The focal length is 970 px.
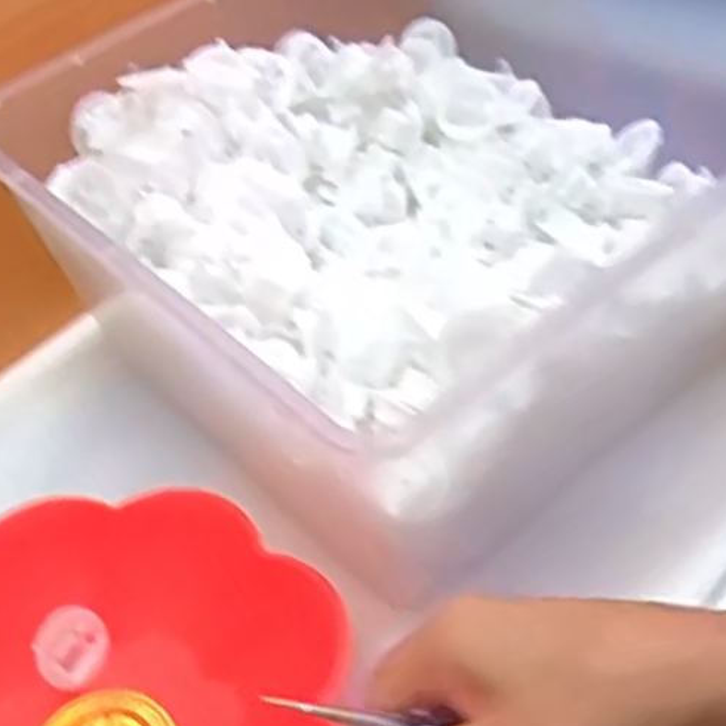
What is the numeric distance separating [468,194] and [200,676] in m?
0.264

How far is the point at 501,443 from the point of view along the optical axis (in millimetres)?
356

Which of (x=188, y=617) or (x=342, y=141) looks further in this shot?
(x=342, y=141)

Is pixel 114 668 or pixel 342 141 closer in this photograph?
pixel 114 668

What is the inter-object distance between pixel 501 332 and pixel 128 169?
17.4 cm

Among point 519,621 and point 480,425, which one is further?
point 480,425

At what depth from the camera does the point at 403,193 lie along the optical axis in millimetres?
508

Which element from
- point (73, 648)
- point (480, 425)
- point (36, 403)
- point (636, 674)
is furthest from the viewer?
point (36, 403)

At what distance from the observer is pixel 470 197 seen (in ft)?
1.605

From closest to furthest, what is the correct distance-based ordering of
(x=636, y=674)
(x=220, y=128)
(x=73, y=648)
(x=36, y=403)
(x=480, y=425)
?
(x=636, y=674) < (x=480, y=425) < (x=73, y=648) < (x=220, y=128) < (x=36, y=403)

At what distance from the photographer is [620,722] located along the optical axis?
0.245m

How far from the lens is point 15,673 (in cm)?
39.0

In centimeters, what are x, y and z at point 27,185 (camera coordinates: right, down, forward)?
(-13.9, -7.2, 40.8)

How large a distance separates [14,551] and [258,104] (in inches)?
9.36

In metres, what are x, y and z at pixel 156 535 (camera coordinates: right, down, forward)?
(-0.089, 0.074, 0.409)

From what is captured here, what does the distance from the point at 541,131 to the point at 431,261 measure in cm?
11.5

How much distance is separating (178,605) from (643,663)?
0.219 metres

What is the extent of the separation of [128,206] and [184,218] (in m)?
0.024

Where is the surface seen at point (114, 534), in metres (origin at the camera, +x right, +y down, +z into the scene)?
(-0.107, 0.074, 0.410)

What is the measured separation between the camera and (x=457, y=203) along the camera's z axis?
0.489m

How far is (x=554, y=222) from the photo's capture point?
497 millimetres

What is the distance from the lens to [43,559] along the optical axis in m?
0.406

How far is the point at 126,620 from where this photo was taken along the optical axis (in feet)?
1.326
